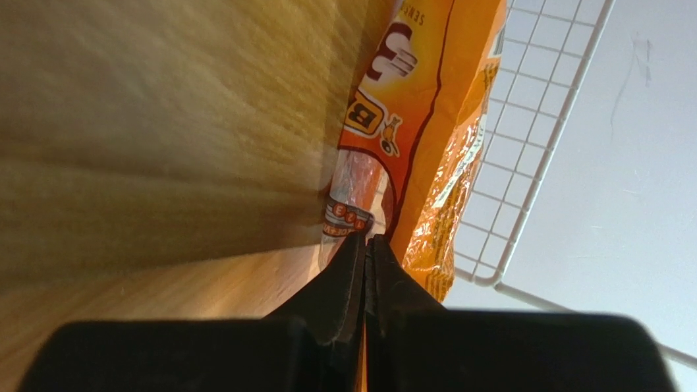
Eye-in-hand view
The extra depth of the point at <537, 305> over the point at <686, 210> is 8 cm.
Along the camera's viewing axis, the point at <603, 277> is 38 cm out.
In the depth comparison of the point at <580, 280> and the point at <145, 282>, the closer one is the point at <145, 282>.
The extra depth of the point at <657, 321> over the point at <193, 101> is 29 cm.
In the real scene, the point at <537, 305> and the point at <193, 101> are separated by 42 cm, point to point.
